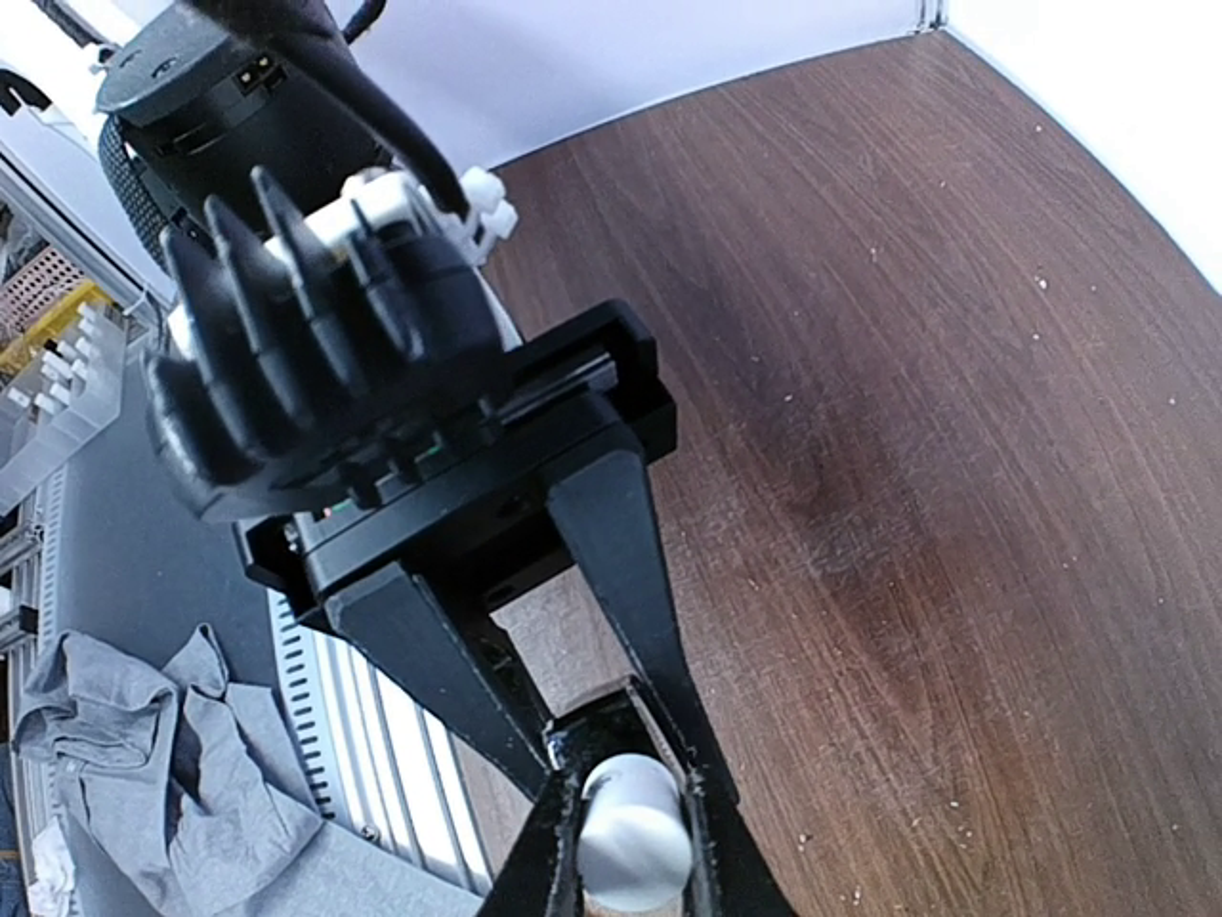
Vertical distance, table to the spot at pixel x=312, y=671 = 0 cm
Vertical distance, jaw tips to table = 28 cm
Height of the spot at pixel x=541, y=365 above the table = 28 cm
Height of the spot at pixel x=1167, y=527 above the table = 0 cm
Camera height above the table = 39 cm
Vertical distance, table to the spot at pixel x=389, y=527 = 28 cm
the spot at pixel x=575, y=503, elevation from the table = 28 cm
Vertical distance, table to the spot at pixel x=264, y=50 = 35 cm
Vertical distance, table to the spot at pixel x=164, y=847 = 6 cm
